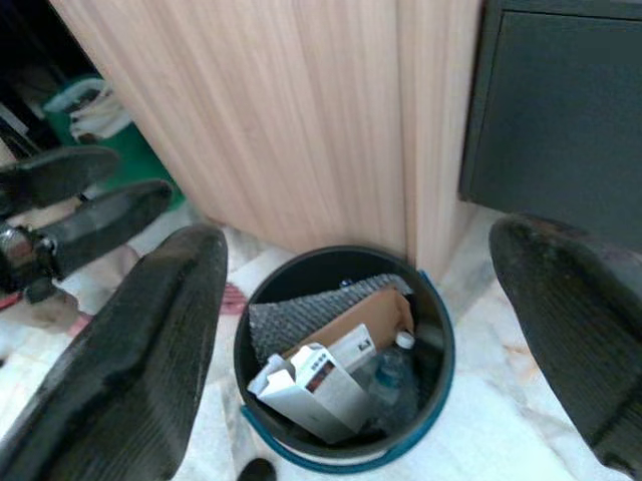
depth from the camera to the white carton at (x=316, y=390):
52.0 cm
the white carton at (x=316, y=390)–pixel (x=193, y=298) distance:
48.8 cm
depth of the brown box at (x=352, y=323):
58.8 cm
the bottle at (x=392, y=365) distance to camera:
62.5 cm
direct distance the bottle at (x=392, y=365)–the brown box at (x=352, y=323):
10.5 cm
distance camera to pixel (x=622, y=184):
50.6 cm
